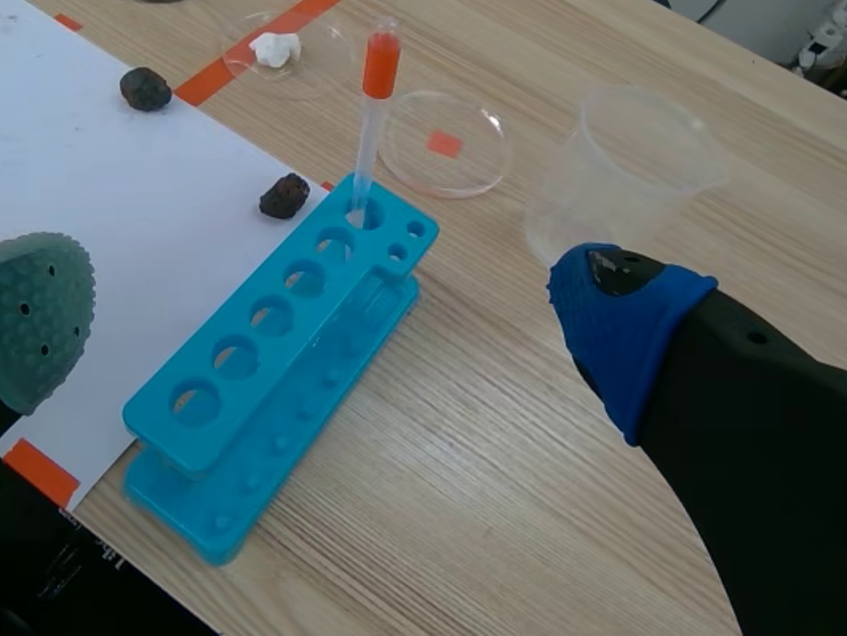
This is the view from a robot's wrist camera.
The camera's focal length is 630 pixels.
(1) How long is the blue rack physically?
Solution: about 16.9 cm
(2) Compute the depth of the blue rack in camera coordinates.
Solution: about 22.5 cm
